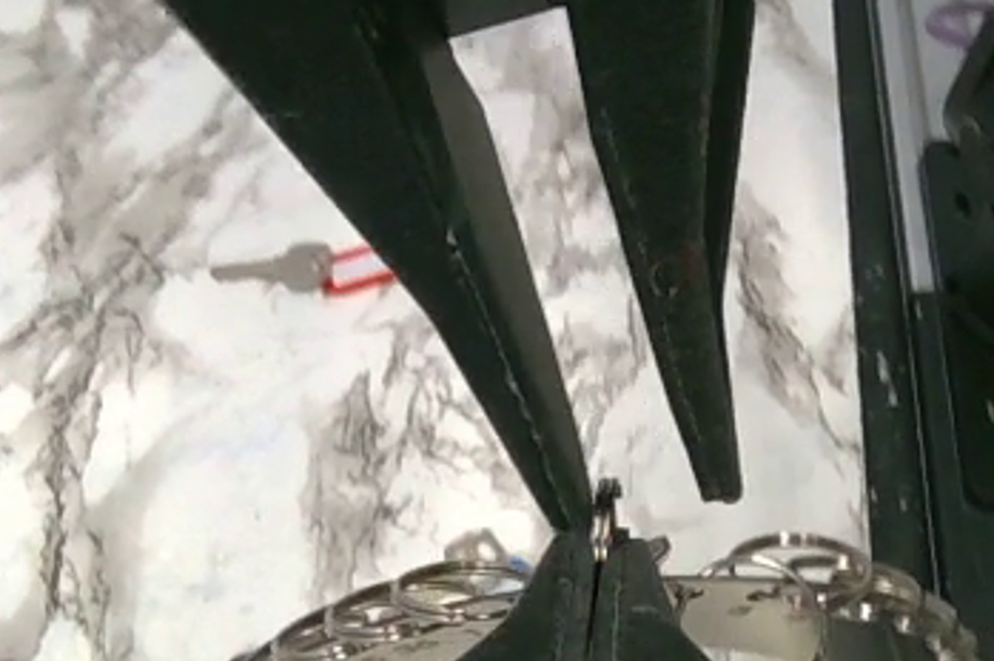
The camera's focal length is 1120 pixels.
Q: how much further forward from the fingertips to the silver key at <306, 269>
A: About 28.8 cm along the axis.
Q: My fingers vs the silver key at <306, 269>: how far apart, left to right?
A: 14.6 cm to the left, more or less.
